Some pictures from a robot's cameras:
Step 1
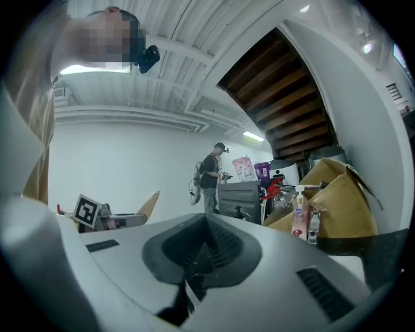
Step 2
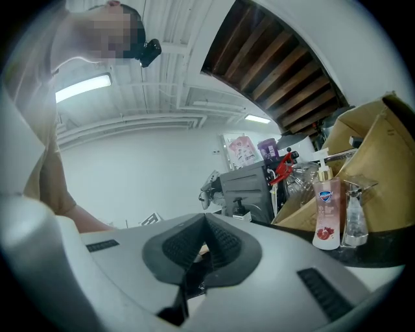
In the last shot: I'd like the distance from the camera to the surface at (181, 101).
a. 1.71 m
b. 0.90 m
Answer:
a.
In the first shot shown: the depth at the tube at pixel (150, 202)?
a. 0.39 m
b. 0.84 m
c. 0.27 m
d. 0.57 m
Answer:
c.
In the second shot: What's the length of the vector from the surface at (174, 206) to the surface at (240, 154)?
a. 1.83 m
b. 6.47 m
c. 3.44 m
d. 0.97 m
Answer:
a.
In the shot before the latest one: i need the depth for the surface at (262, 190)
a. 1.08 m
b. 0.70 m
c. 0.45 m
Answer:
b.
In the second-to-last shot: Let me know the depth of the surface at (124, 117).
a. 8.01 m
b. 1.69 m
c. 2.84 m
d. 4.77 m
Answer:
b.
